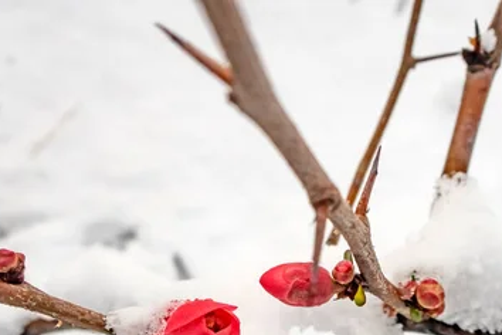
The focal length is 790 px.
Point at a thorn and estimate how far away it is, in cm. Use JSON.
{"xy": [200, 57], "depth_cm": 16.3}
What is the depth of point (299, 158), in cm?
19.0
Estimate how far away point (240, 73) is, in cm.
16.7
